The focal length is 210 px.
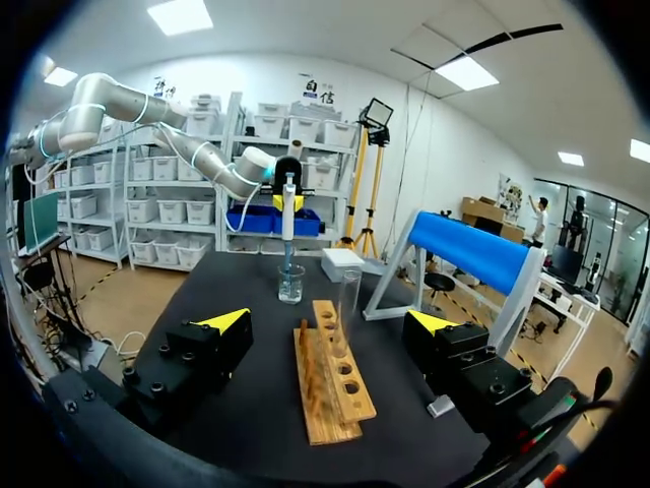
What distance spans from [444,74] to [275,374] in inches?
116.42

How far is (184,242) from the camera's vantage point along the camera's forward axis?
1.860 metres

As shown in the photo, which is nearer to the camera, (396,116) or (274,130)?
(274,130)

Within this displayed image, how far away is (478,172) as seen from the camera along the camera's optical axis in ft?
9.649

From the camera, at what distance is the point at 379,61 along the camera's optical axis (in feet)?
6.076

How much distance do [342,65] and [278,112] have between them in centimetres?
121.0

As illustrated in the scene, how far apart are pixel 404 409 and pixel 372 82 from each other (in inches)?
117.57

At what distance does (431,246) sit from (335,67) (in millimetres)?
2674

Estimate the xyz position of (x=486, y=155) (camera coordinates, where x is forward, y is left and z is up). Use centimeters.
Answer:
(289.9, -285.8, 150.6)

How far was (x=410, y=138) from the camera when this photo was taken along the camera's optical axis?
8.188ft

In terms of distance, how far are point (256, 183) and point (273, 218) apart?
1218mm

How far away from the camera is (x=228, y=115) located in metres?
1.510

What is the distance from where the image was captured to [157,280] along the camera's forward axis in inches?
63.79

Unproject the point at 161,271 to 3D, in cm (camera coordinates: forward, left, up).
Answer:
(177.8, 181.6, -36.7)

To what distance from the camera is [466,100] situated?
7.040ft

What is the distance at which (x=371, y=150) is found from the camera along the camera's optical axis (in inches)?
94.38

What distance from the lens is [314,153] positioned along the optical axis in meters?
2.041

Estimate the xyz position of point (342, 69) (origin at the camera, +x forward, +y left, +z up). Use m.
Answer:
(2.042, -0.163, 2.076)

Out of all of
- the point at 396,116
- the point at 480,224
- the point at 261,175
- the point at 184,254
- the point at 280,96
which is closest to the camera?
the point at 261,175

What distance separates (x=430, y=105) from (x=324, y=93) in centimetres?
157.0

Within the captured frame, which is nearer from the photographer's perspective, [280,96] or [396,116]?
[280,96]

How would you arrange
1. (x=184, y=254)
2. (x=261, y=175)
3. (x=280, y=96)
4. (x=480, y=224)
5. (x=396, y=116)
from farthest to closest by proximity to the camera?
(x=396, y=116)
(x=280, y=96)
(x=480, y=224)
(x=184, y=254)
(x=261, y=175)

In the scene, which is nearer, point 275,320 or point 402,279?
point 275,320
